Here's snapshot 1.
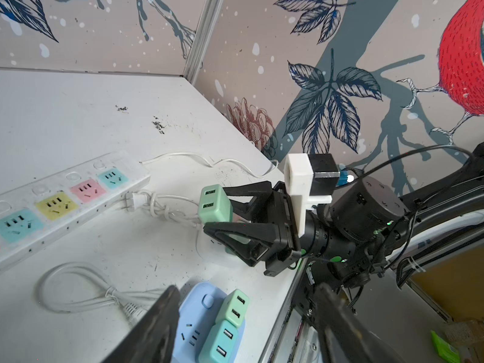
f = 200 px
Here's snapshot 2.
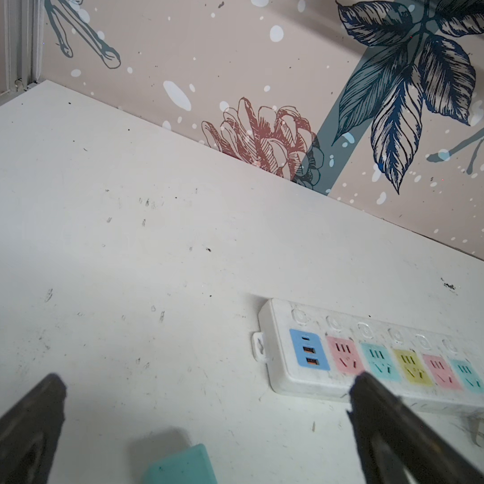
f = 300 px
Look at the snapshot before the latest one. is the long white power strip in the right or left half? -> left
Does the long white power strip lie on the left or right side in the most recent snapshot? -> right
